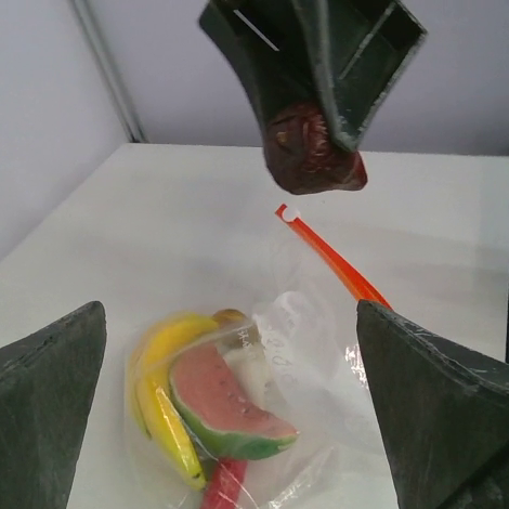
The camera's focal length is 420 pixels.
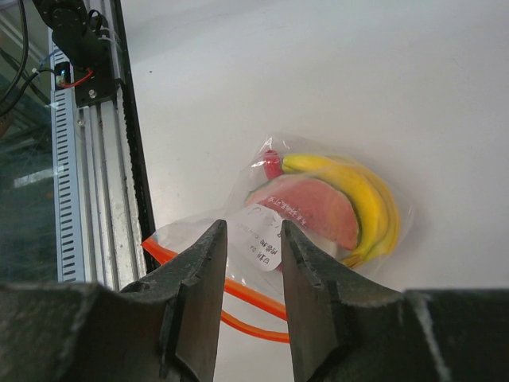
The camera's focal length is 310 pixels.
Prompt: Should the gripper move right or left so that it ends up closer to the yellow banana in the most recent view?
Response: Right

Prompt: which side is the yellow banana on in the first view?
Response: Left

